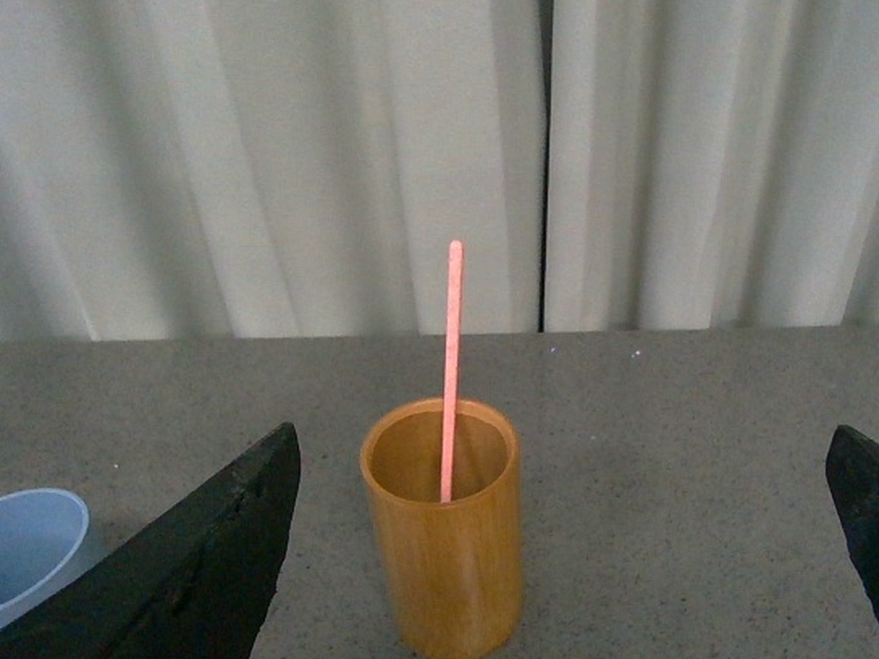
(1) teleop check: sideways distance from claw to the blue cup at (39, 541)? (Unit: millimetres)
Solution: Roughly 264 mm left.
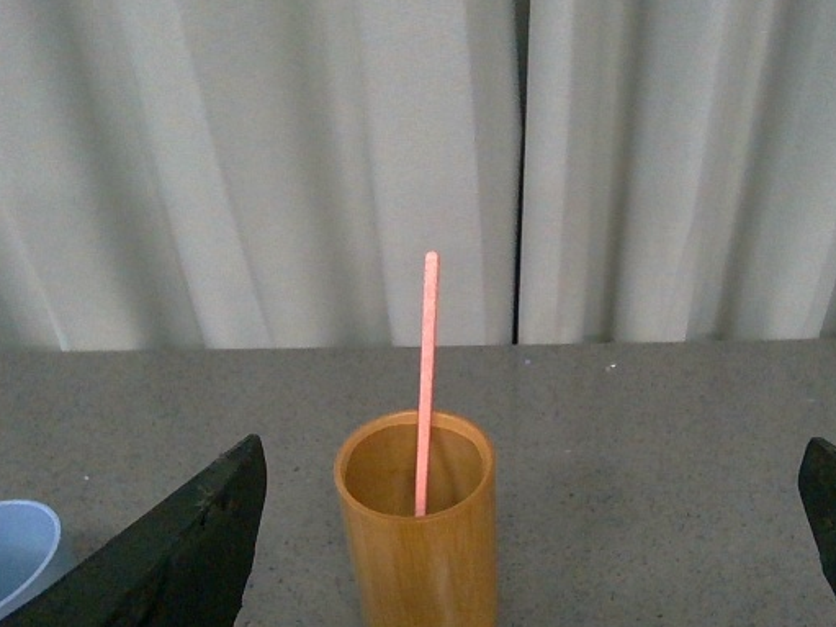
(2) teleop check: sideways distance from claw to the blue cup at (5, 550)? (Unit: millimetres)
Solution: Roughly 248 mm left.
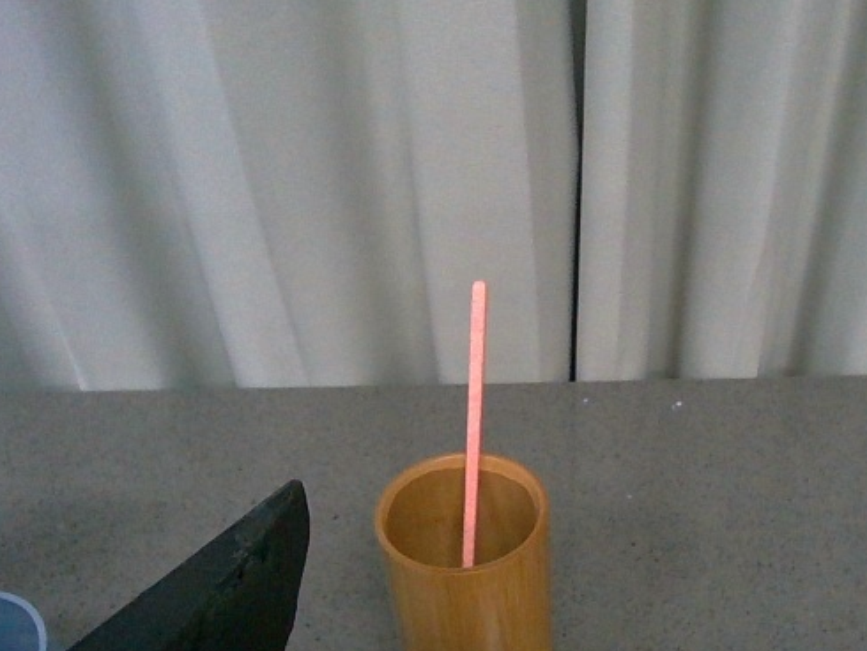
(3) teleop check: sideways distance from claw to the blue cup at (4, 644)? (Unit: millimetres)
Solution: Roughly 266 mm left.
